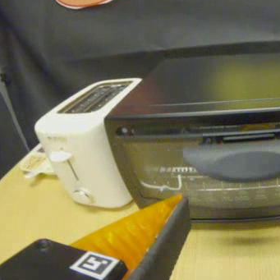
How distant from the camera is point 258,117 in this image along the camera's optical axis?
203 millimetres

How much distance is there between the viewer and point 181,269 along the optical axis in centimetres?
27.6

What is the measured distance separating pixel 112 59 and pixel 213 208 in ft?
1.73

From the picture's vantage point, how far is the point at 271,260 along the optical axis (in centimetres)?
24.7

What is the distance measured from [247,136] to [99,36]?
57.2 cm

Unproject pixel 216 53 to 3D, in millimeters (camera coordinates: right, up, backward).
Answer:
(171, 232, -582)

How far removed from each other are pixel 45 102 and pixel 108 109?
21.36 inches

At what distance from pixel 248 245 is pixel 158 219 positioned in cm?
20.7

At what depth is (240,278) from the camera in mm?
241

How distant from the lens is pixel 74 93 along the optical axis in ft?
2.49

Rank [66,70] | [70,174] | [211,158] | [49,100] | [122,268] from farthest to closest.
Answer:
[49,100] → [66,70] → [70,174] → [211,158] → [122,268]

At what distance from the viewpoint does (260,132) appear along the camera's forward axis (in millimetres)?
208

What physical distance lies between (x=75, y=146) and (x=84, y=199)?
0.11 meters

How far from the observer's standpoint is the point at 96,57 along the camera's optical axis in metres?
0.68

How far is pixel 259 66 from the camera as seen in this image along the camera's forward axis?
312 mm

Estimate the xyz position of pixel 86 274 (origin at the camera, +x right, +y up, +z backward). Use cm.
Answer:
(-2.4, -5.1, -8.0)

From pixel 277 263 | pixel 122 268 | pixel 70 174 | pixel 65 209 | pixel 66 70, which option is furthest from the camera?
pixel 66 70

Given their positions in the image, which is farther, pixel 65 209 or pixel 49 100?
pixel 49 100

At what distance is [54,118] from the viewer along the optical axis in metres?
0.36

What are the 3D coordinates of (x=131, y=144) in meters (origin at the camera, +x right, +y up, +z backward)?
(-0.008, -0.005, -0.259)

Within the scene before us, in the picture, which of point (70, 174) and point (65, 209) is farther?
point (65, 209)

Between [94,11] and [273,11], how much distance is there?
46.0 centimetres

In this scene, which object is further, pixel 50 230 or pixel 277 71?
pixel 50 230
